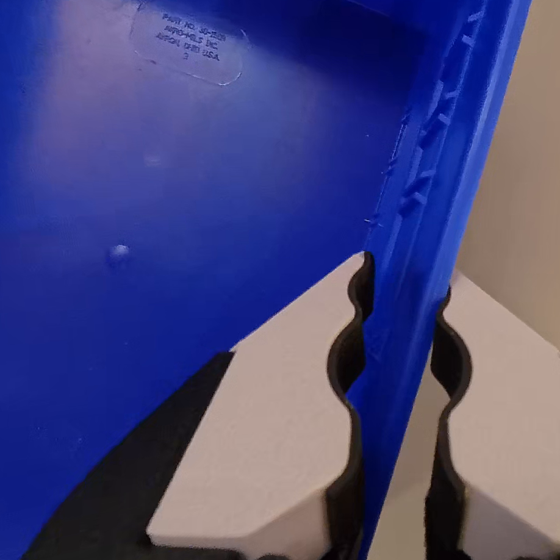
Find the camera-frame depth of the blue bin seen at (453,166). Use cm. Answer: 11.8 centimeters.
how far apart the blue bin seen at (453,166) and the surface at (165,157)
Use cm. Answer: 13.3 centimeters.
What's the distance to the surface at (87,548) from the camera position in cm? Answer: 6.8 centimeters.
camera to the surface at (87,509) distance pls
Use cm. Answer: 7.3 centimeters.
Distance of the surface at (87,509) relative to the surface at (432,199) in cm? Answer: 10.1 centimeters.
